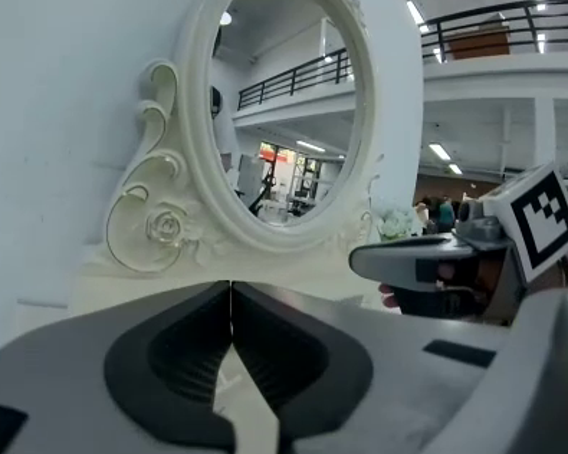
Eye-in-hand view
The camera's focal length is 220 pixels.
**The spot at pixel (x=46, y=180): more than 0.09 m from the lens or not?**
yes

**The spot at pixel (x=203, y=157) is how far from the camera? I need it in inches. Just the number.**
11

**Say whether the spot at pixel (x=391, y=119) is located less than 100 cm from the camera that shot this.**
yes

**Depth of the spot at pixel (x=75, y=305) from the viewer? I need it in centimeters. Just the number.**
24

